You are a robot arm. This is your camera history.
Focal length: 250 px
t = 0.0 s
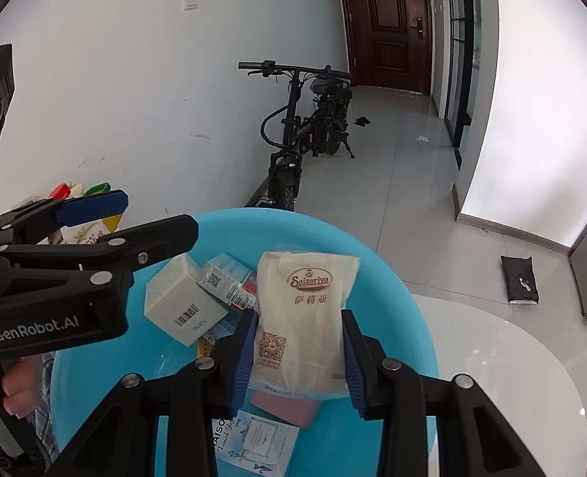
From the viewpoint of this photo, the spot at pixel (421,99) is 276.5 centimetres away.
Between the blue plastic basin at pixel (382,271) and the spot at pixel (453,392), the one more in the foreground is the spot at pixel (453,392).
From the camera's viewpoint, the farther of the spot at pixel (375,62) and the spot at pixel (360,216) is the spot at pixel (375,62).
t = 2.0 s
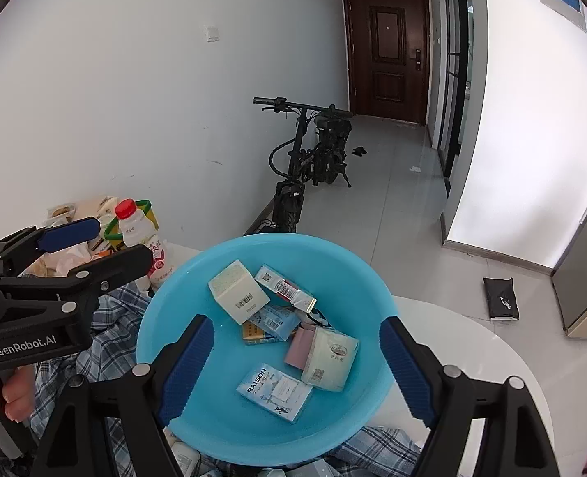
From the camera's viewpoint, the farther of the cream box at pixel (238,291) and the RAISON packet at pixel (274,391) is the cream box.
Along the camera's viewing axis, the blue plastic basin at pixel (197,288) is 34.3 centimetres out.
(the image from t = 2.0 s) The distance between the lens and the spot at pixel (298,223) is 173.3 centimetres.
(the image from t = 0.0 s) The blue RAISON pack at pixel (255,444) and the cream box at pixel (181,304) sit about 14.0 centimetres from each other.
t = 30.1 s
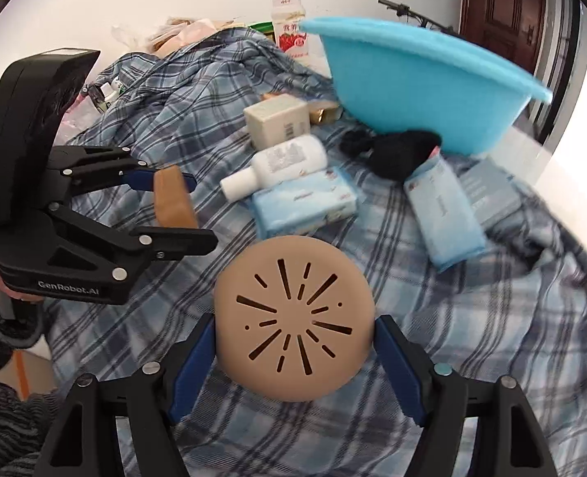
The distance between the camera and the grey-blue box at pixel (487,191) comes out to 14.8 centimetres.
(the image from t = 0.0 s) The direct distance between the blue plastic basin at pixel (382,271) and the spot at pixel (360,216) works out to 129.0 centimetres.
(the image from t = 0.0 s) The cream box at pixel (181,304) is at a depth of 20.1 centimetres.
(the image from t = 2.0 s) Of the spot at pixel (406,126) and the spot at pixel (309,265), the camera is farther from the spot at pixel (406,126).
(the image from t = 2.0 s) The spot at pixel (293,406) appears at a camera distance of 25.9 centimetres.
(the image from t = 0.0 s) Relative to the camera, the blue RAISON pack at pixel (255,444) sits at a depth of 16.1 centimetres.
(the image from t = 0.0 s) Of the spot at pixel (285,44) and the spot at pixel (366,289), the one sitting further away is the spot at pixel (285,44).
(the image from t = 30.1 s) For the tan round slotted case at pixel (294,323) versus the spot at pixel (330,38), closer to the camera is the tan round slotted case at pixel (294,323).
